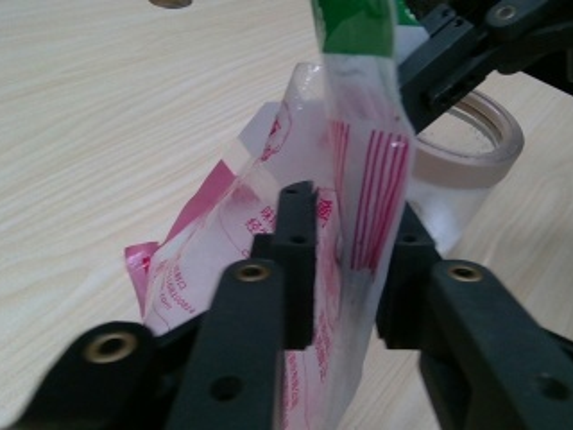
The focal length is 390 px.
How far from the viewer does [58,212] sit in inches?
9.62

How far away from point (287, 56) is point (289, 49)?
1.8 cm

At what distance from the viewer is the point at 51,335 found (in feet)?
0.641

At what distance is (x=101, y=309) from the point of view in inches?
8.14

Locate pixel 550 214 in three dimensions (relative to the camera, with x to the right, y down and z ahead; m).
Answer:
(0.209, -0.001, 0.293)

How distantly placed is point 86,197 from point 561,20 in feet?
0.860

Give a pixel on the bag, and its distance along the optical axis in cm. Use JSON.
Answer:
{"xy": [362, 180], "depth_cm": 8.2}

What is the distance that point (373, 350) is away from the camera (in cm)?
20.6

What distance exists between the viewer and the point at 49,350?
19.1 cm

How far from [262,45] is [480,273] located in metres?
0.397

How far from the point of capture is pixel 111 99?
0.323m

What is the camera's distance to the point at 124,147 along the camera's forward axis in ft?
0.944

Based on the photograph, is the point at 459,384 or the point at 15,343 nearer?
the point at 459,384

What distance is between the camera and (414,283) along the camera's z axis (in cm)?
8.0

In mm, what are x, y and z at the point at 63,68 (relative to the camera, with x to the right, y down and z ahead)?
(-191, -125, 344)

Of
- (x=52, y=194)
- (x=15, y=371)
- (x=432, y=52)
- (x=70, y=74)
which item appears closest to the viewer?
(x=432, y=52)

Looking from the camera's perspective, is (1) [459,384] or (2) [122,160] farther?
(2) [122,160]
